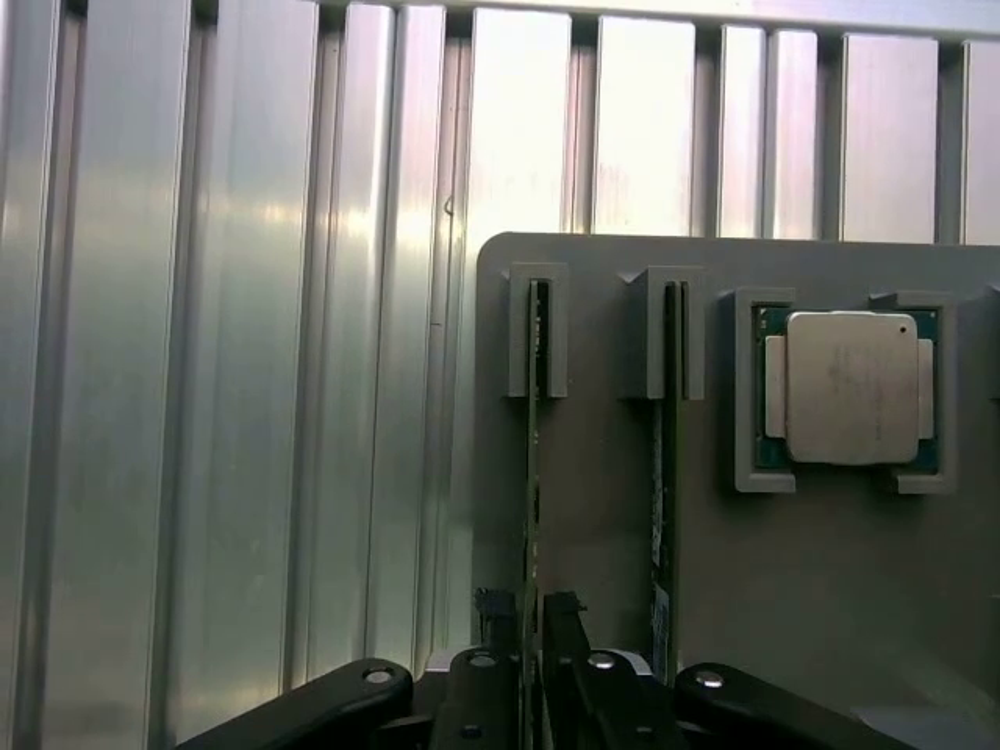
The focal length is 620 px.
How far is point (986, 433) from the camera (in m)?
0.186
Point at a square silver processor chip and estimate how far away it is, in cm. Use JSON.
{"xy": [850, 388], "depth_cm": 17.1}
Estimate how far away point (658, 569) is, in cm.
17.2
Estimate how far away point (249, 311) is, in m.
0.187
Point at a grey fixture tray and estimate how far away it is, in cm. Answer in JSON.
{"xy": [602, 532], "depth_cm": 18.1}
